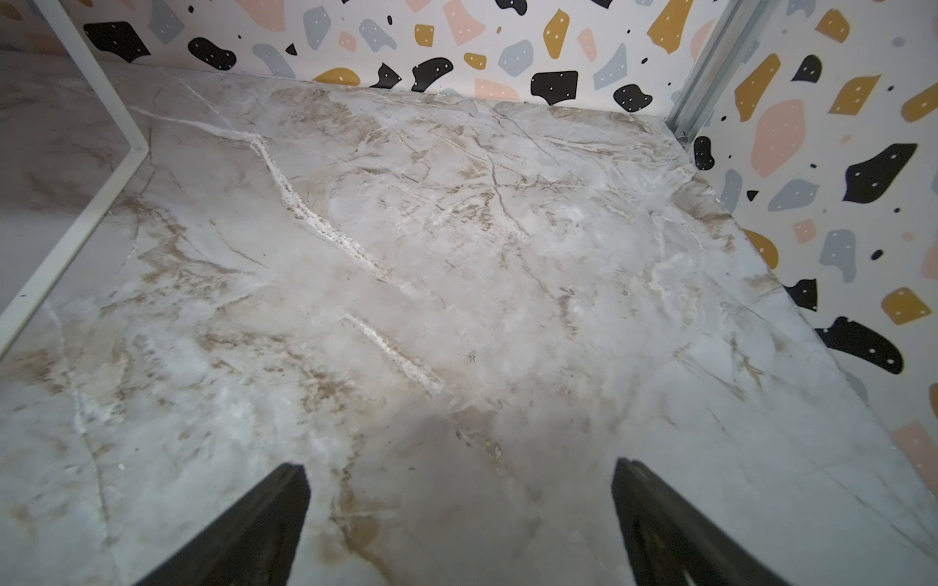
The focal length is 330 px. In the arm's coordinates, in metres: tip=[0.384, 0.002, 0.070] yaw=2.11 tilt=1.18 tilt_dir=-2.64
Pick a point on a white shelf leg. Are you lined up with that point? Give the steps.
White shelf leg: at (101, 203)
Spot straight below the gripper: (452, 513)
Offset right in the image ≈ -0.241 m
Offset up in the image ≈ 0.158 m
Image right, in the arm's axes = (cos(yaw), sin(yaw)) = (cos(2.11), sin(2.11)) = (-0.513, 0.858)
Image up, in the arm's axes = (-sin(yaw), cos(yaw)) = (-0.858, -0.513)
Move = offset right · image right + offset up · image up = -0.241 · (-0.513, 0.858) + 0.158 · (-0.858, -0.513) = (-0.012, -0.288) m
Target = tip + move = (0.384, 0.002) + (-0.012, -0.288) = (0.372, -0.286) m
Length of the move = √((-0.012)² + (-0.288)²) = 0.288 m
Lined up (within 0.02 m)? 0.288 ≥ 0.02, so no
